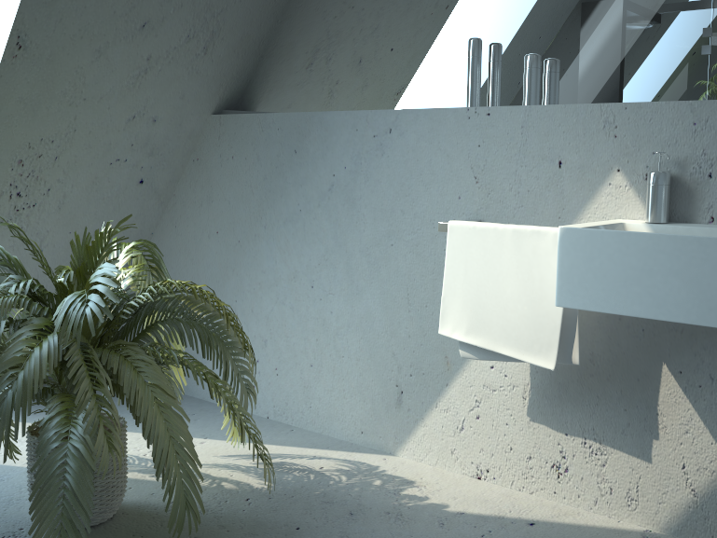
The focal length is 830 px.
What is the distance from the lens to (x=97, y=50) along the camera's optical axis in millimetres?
2859

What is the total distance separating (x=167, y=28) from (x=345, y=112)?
27.9 inches

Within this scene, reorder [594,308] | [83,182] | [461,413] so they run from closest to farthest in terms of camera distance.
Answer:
[594,308], [461,413], [83,182]

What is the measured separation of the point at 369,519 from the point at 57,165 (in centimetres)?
174

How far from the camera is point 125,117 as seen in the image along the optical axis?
10.3 feet

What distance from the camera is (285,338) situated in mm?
3279

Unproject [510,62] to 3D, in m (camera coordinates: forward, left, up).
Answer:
(2.67, -0.50, 0.67)

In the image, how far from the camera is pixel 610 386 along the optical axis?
2.43 meters

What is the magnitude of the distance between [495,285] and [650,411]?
0.57 meters

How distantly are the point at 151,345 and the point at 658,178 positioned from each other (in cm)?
149

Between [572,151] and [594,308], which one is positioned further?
[572,151]

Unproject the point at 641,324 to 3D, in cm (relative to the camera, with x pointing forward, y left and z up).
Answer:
(235, -81, -16)

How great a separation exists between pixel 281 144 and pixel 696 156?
158 cm

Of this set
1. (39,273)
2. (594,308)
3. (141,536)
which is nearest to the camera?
(594,308)

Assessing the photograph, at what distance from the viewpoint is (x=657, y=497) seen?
2370 mm

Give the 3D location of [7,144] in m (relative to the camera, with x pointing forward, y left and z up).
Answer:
(2.90, 1.22, 0.43)

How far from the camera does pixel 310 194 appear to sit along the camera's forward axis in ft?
10.3

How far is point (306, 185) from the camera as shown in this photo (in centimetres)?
313

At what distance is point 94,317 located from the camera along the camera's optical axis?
232 cm

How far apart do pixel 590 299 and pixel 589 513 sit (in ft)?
2.72

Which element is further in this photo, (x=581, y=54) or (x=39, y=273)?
(x=39, y=273)

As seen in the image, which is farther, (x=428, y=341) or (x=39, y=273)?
(x=39, y=273)

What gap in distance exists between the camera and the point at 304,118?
3.11 meters
